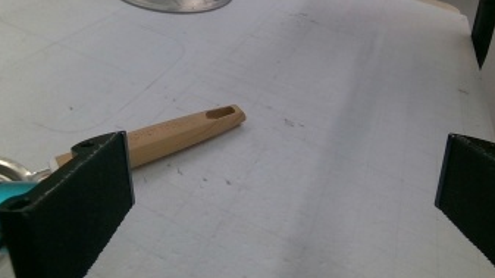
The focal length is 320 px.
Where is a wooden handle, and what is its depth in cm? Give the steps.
Pixel: (165, 139)
Edges: (180, 118), (190, 146)
Size in the image = sqrt((190 - 180)**2 + (146 - 118)**2) = 30 px
True size ~ 1.9 cm
Distance from the camera = focal length * true size / size in the image = 320 * 1.9 / 30 = 20.3 cm
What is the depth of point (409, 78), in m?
0.324
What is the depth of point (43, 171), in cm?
17.8
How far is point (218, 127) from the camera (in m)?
0.216
